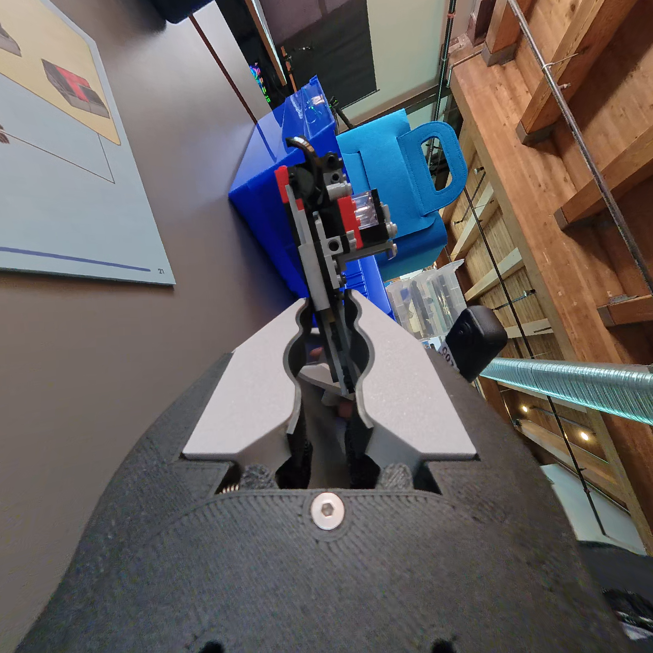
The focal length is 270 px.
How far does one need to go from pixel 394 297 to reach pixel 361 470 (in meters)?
1.545

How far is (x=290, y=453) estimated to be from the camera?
0.078m

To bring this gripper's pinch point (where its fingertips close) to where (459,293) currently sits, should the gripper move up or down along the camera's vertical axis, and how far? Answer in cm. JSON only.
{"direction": "up", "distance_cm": 18.7}

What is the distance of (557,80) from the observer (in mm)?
2721

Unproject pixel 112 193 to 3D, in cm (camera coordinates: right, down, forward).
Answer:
(-9.3, -5.8, 11.9)

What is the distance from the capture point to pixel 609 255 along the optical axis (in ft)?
10.356

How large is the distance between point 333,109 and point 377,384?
157.60 inches

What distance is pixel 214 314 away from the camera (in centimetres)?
16.4

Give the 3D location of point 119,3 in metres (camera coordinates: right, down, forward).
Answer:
(-0.127, -0.198, 0.168)

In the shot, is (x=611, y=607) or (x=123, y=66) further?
(x=611, y=607)

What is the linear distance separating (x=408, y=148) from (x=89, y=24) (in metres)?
0.573

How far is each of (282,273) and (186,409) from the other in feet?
0.755

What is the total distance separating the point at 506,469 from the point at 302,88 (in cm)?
48.1

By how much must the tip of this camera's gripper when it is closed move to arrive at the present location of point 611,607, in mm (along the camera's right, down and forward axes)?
(185, 199, 25)

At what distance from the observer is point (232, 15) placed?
2795mm

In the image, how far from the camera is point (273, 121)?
1.098ft

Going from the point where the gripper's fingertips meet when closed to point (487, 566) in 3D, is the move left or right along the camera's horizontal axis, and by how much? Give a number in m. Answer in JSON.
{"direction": "right", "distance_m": 0.025}

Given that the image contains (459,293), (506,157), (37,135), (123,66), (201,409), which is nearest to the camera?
(201,409)

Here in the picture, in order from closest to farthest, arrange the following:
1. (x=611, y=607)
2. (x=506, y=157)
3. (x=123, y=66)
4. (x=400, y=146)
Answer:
(x=123, y=66), (x=611, y=607), (x=400, y=146), (x=506, y=157)

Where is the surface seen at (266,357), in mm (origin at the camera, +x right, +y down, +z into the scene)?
(-20, 10, 92)

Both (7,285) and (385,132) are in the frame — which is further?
(385,132)

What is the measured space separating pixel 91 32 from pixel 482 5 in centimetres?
536.6

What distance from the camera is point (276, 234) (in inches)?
9.63

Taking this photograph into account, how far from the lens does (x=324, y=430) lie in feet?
0.941

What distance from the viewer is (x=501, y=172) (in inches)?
139.64

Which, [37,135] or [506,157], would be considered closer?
[37,135]

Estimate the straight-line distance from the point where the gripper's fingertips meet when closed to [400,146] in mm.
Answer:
588
